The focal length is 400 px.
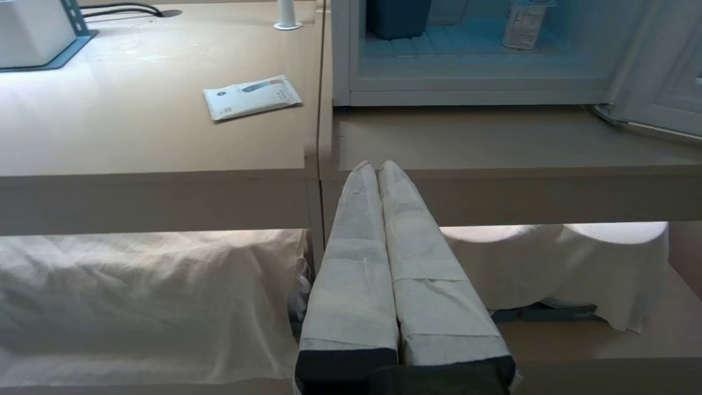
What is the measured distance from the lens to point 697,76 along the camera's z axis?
1.457 feet

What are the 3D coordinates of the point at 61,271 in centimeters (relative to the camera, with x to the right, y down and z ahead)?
(-54.7, 14.0, 74.1)

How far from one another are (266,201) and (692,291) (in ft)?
3.245

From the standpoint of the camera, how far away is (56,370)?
764 mm

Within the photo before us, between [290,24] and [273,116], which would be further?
[290,24]

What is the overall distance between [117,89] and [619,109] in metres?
0.687

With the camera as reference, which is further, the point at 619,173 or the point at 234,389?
the point at 234,389

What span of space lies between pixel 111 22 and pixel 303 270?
2.174 ft

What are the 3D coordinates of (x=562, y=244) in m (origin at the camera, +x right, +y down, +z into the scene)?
(0.381, 0.086, 0.726)

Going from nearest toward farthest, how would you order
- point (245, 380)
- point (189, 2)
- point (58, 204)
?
1. point (58, 204)
2. point (245, 380)
3. point (189, 2)

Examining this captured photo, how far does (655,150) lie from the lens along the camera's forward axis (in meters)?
0.479

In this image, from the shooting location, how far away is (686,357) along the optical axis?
0.802 meters

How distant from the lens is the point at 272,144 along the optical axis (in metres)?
0.477

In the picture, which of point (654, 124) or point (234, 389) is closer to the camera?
point (654, 124)

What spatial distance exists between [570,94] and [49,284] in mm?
939

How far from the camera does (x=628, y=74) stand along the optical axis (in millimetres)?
464

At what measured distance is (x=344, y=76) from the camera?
494 mm

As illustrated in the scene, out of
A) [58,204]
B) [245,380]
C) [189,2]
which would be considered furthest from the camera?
[189,2]

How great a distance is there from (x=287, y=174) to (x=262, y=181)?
31mm

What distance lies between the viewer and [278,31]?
78.7 cm

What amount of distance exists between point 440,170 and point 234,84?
338 mm

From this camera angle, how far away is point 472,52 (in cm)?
55.5

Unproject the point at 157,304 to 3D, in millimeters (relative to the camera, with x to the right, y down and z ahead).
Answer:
(-364, 201, 742)
